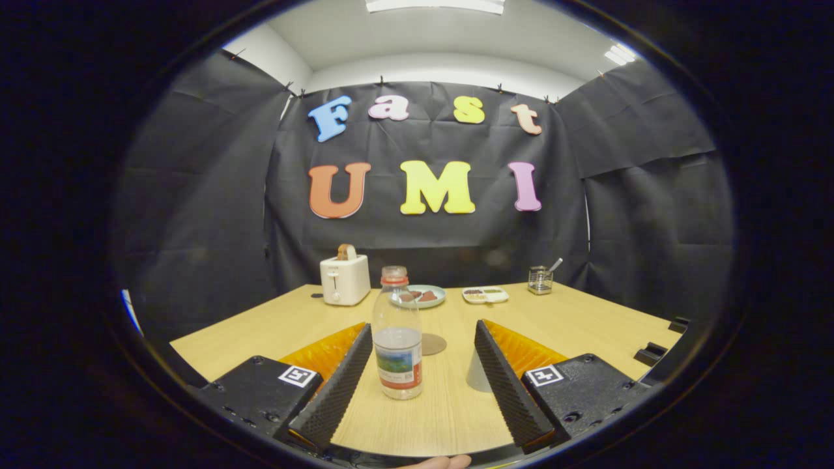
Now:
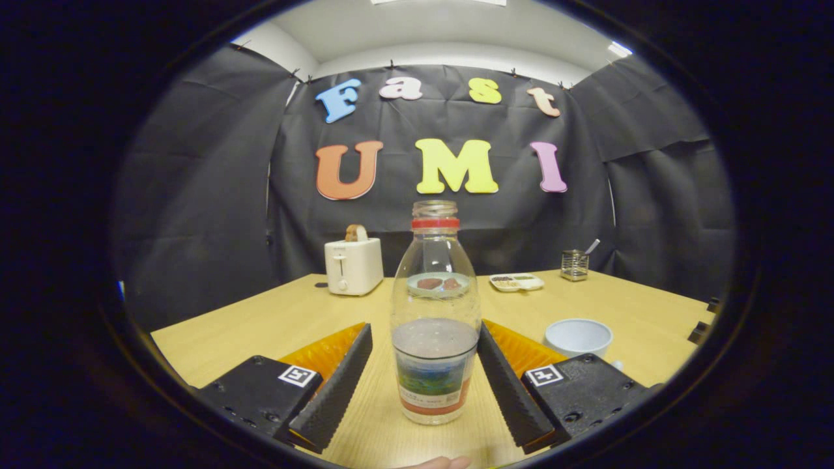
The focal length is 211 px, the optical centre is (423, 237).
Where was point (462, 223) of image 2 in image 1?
[440, 241]
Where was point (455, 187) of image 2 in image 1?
[435, 208]
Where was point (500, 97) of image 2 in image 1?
[483, 116]
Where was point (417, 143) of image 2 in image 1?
[402, 165]
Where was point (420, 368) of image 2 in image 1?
[386, 355]
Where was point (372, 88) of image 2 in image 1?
[361, 107]
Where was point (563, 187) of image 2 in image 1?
[537, 206]
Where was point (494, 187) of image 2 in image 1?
[471, 208]
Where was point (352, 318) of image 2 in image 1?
[349, 322]
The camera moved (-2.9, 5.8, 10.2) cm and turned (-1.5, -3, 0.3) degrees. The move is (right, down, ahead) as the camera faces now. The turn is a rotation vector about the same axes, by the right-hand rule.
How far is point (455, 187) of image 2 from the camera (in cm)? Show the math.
In image 1: (435, 208)
Lens distortion: too large to triangulate
Depth ≈ 83.4 cm
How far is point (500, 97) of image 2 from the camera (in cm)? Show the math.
In image 1: (483, 116)
Lens distortion: too large to triangulate
Depth ≈ 83.8 cm
